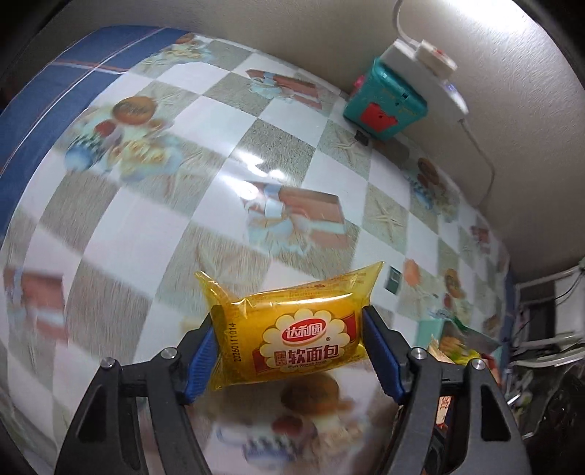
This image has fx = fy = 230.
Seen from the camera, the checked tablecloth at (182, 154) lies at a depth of 15.5 cm.
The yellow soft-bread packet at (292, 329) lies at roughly 9.6 cm from the camera.
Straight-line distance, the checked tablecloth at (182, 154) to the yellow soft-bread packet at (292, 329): 15.6 cm.
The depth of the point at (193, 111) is 16.8 cm.
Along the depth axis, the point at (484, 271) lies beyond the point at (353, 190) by 10.0 cm.
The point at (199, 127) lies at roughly 16.6 cm from the camera.
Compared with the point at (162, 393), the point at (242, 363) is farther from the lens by 4.2 cm.
